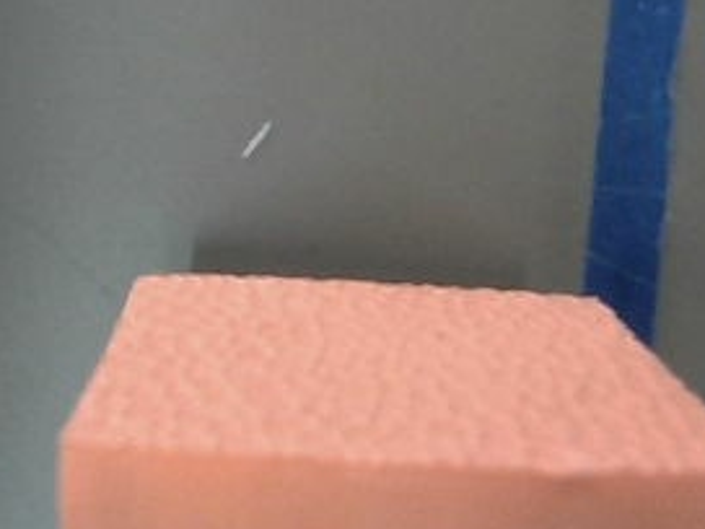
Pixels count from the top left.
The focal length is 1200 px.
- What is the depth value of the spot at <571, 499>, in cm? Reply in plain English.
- From where the picture was taken, the spot at <571, 499> is about 12.0 centimeters away.
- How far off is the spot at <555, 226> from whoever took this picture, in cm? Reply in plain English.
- From where the picture was taken, the spot at <555, 226> is about 16.7 centimeters away.
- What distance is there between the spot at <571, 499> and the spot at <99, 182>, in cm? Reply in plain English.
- The distance separating the spot at <571, 499> and the spot at <99, 182> is roughly 8.1 centimeters.
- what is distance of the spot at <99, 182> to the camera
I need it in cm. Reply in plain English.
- Looking through the camera, the spot at <99, 182> is about 16.7 centimeters away.
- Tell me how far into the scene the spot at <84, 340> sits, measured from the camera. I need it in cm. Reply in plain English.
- Measured from the camera, the spot at <84, 340> is 17.0 centimeters away.
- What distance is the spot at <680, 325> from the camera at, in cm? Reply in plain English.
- From the viewpoint of this photo, the spot at <680, 325> is 16.9 centimeters away.
